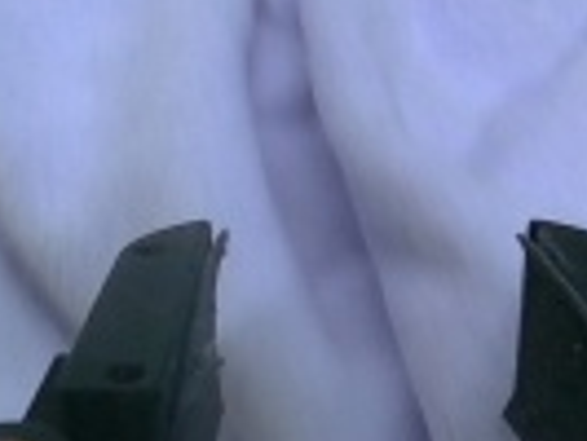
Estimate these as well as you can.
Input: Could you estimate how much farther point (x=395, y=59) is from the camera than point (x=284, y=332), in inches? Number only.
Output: 1.6
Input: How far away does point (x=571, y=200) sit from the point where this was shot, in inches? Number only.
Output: 6.9
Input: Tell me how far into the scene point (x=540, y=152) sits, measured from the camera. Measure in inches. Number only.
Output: 7.1
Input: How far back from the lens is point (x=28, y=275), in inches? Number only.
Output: 6.7
